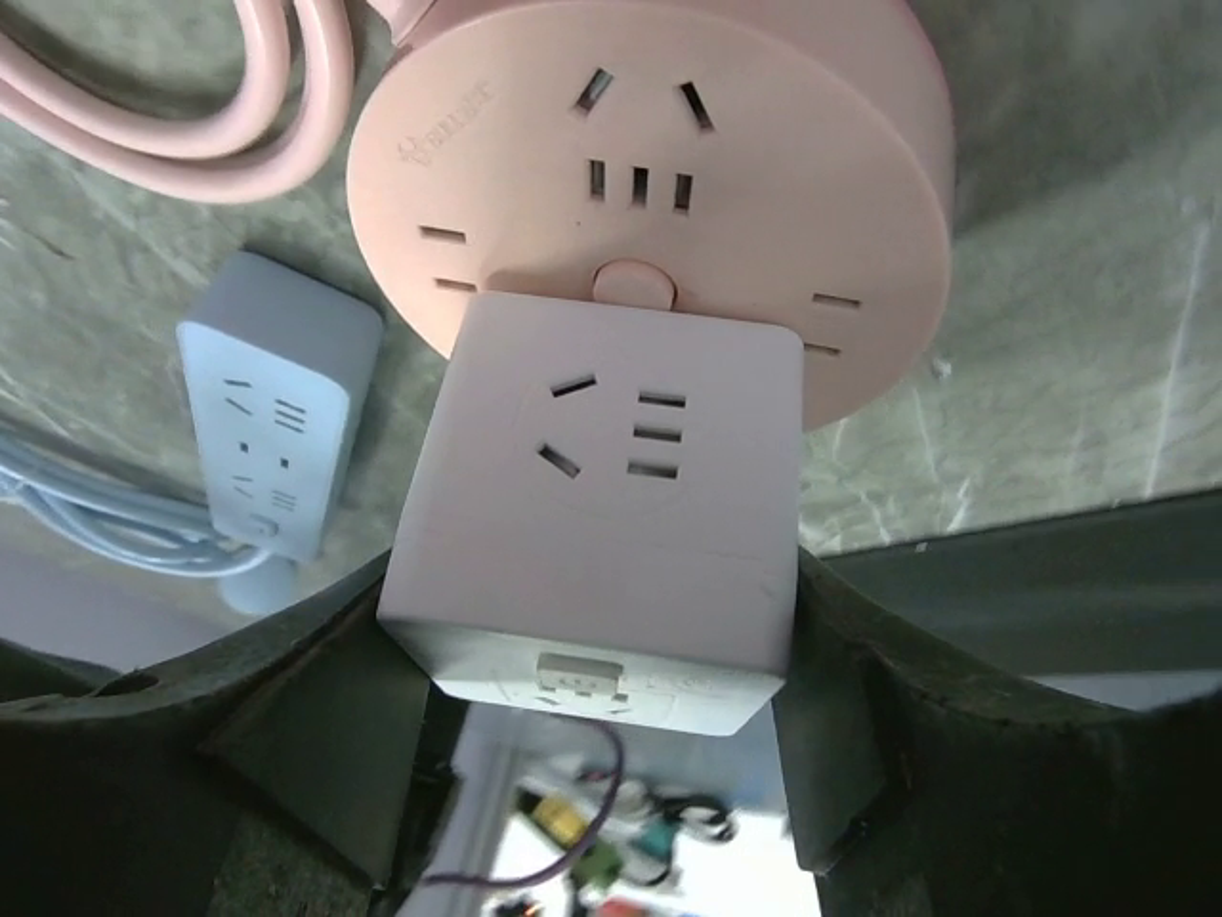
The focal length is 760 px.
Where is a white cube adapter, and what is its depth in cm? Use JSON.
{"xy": [596, 554], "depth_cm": 11.0}
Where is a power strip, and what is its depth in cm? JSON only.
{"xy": [277, 344], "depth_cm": 18.1}
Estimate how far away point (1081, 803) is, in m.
0.046
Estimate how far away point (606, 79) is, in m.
0.096
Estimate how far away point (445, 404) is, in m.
0.121
